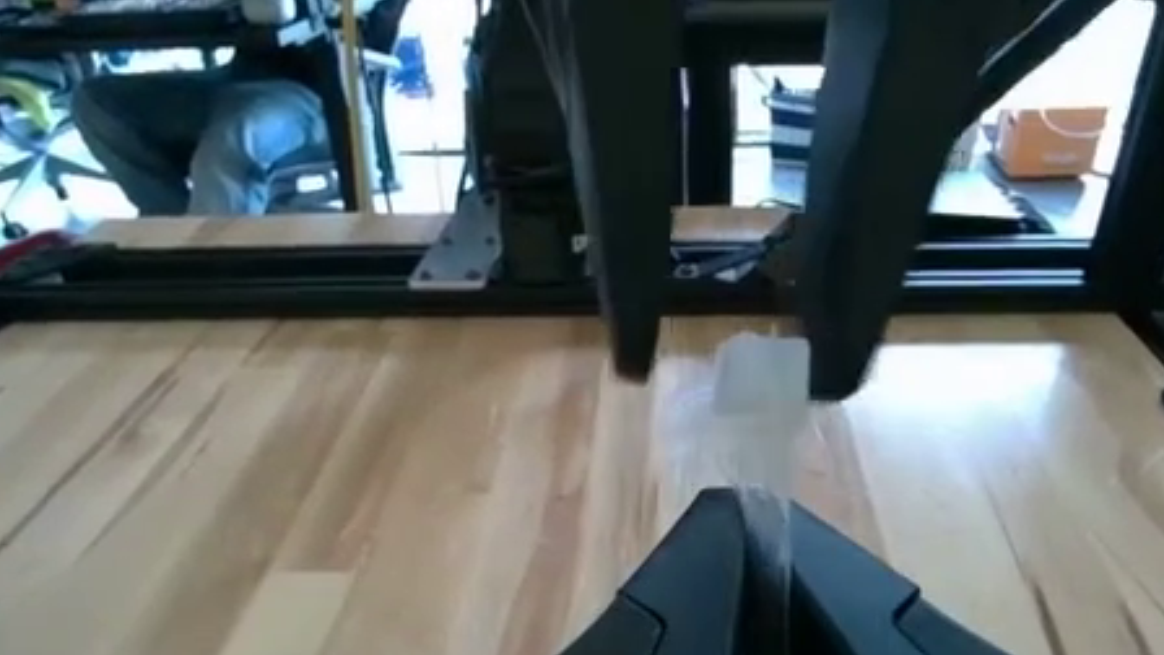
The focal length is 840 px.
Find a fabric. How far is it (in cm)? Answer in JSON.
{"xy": [193, 136], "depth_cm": 213.5}
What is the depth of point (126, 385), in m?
0.49
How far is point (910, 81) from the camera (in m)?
0.10
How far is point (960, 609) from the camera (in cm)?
32.9
